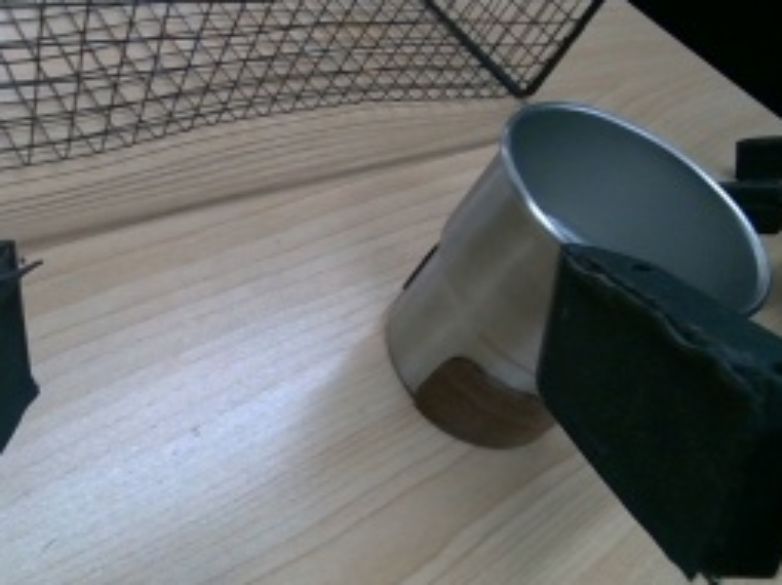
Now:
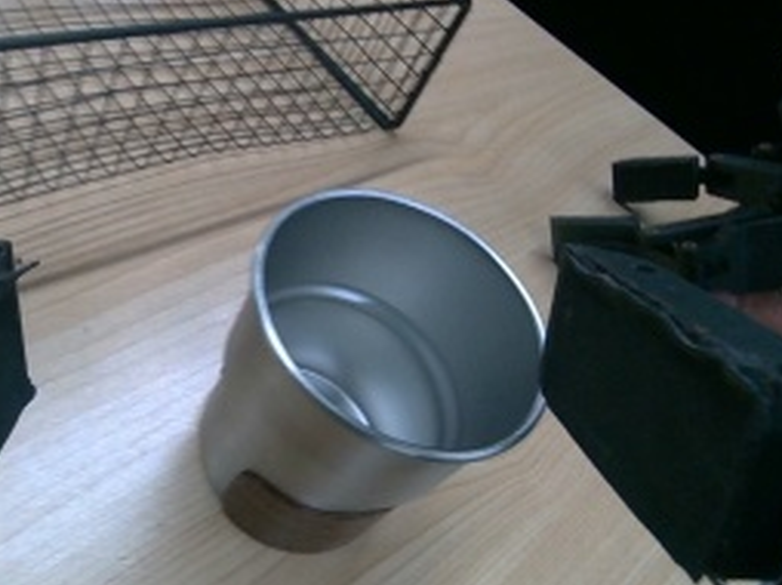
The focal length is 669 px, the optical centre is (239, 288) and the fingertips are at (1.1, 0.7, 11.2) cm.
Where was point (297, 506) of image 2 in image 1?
[503, 388]
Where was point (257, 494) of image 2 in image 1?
[464, 378]
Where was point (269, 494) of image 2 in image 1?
[477, 377]
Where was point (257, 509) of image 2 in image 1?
[459, 395]
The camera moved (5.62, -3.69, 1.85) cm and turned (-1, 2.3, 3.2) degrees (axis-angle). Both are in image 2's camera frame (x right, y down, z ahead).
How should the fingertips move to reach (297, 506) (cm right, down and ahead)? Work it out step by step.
Same point in image 1: (503, 388)
Lens distortion: small
With the camera's turn undone = (503, 388) rotated by (1, -2.3, -3.2) degrees = (477, 361)
Shift in x = 477 − 297 = 180 px
Pixels from centre = 477 − 239 = 238 px
Depth = (focal length × move right − pixels from centre × move ahead) ÷ shift = (669 × 5.62 − 238 × 1.85) ÷ 180 = (3759.78 − 440.3) ÷ 180 = 3319.48 ÷ 180 = 18.4 cm
Right of the camera = (x − centre x) × depth ÷ focal length = (297 − 239) × 18.4 ÷ 669 = 1.6 cm
Down from the camera = (y − centre y) × depth ÷ focal length = (506 − 288) × 18.4 ÷ 669 = 6.0 cm
From the fingertips = (right, down, depth) − fingertips = (1.6, 6.0, 18.4) − (1.1, 0.7, 11.2) = (0.5, 5.3, 7.2) cm
Is that point where the fingertips would close? no
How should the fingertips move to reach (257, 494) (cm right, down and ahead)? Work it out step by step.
Same point in image 1: (464, 378)
Lens distortion: small
With the camera's turn undone = (464, 378) rotated by (1, -2.3, -3.2) degrees = (438, 353)
Shift in x = 438 − 257 = 181 px
Pixels from centre = 438 − 239 = 199 px
Depth = (focal length × move right − pixels from centre × move ahead) ÷ shift = (669 × 5.62 − 199 × 1.85) ÷ 181 = (3759.78 − 368.15) ÷ 181 = 3391.63 ÷ 181 = 18.7 cm
Right of the camera = (x − centre x) × depth ÷ focal length = (257 − 239) × 18.7 ÷ 669 = 0.5 cm
Down from the camera = (y − centre y) × depth ÷ focal length = (494 − 288) × 18.7 ÷ 669 = 5.8 cm
From the fingertips = (right, down, depth) − fingertips = (0.5, 5.8, 18.7) − (1.1, 0.7, 11.2) = (-0.6, 5.1, 7.5) cm
Is that point where the fingertips would close? no
